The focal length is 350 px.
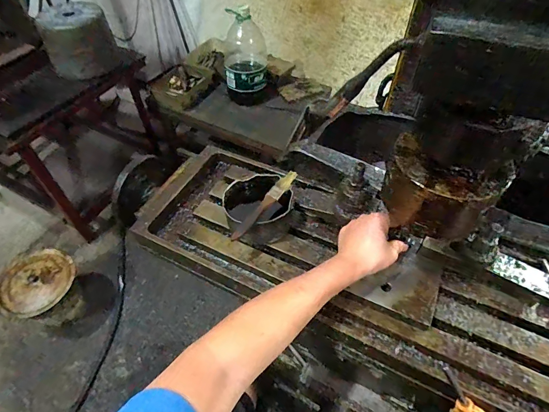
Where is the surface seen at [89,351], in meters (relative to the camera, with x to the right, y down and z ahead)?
(-0.686, 0.541, 1.267)

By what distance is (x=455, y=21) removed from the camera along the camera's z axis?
246mm

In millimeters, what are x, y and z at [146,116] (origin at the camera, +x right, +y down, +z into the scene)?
(-658, -458, 1763)

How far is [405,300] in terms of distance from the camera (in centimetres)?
47.4

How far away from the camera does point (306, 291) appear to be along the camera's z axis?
393 millimetres

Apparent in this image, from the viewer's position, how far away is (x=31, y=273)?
3.917ft

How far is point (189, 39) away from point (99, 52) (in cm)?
93.4

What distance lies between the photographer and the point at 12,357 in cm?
124.9

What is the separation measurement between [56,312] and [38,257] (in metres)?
0.217

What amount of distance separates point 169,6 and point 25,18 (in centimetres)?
69.7

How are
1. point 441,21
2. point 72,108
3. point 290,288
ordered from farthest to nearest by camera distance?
1. point 72,108
2. point 290,288
3. point 441,21

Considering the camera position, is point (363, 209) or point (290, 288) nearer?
point (290, 288)

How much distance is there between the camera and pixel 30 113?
1.165m

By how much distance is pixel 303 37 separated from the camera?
167.9 cm

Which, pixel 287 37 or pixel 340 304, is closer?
pixel 340 304

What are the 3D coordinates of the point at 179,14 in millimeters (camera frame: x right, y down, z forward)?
(-537, -1072, 1931)

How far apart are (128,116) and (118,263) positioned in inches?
52.36

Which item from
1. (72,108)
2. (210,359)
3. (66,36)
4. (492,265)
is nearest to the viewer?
(210,359)

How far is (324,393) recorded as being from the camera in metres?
0.584

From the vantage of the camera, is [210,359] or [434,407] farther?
[434,407]

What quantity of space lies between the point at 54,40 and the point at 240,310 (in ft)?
3.918

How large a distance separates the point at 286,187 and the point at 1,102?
1216 millimetres

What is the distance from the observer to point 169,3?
1881 mm
